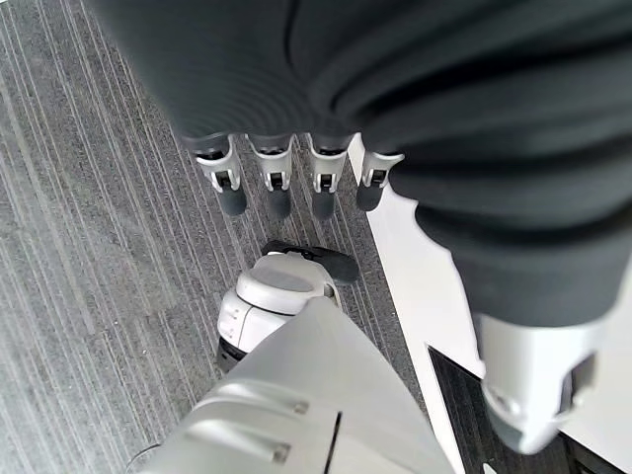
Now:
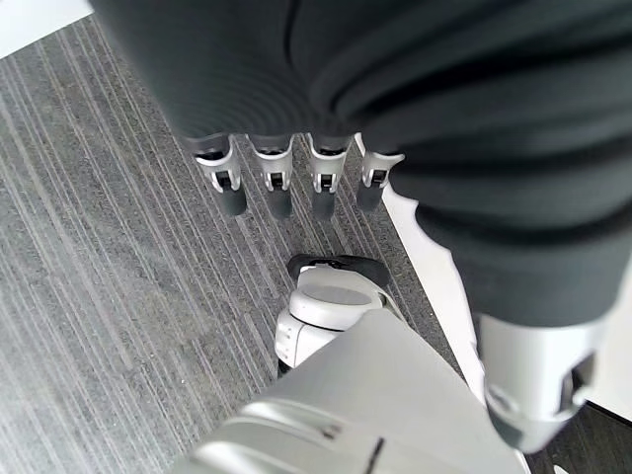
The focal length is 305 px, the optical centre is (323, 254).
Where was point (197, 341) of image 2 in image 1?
[164, 313]
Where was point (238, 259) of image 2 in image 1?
[214, 237]
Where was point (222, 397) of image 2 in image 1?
[182, 371]
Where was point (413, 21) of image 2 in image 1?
on the gripper
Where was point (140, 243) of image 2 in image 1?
[117, 209]
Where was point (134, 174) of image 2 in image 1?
[119, 139]
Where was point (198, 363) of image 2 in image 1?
[162, 336]
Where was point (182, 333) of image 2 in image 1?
[149, 304]
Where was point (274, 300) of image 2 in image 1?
hidden
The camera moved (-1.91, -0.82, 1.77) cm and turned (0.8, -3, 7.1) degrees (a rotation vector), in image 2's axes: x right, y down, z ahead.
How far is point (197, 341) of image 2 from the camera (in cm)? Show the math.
In image 1: (164, 313)
Lens distortion: small
Corrected for the turn = (164, 313) rotated by (-0.8, 3, -7.1) degrees = (192, 334)
Disparity in y = 334 - 341 = -7 px, too small to triangulate
Depth: about 60.9 cm
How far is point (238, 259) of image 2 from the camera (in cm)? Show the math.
In image 1: (214, 237)
Lens distortion: small
Corrected for the turn = (214, 237) rotated by (-0.8, 3, -7.1) degrees = (231, 254)
Disparity in x = 231 - 238 = -7 px, too small to triangulate
Depth: about 59.8 cm
